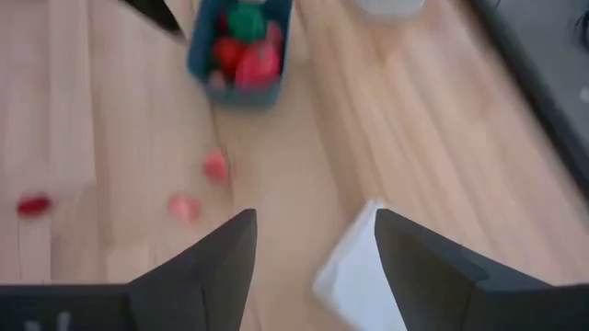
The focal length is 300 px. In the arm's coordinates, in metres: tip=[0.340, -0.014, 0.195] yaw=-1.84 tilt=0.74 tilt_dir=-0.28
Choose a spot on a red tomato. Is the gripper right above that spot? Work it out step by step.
Red tomato: at (259, 68)
Going straight down, the gripper lands at: (300, 263)
Error right in the image: about -0.045 m
Error up in the image: about 0.195 m
Image right, in the arm's axes = (cos(yaw), sin(yaw)) = (cos(-1.84), sin(-1.84)) = (-0.266, -0.964)
Image up, in the arm's axes = (-sin(yaw), cos(yaw)) = (0.964, -0.266)
Move = error right * image right + error up * image up = -0.045 * (-0.266, -0.964) + 0.195 * (0.964, -0.266) = (0.200, -0.008) m
Goal = tip + move = (0.340, -0.014) + (0.200, -0.008) = (0.540, -0.022) m
Distance to move = sqrt(0.200^2 + (-0.008)^2) = 0.200 m
Lined up (within 0.02 m)? 0.200 >= 0.02, so no
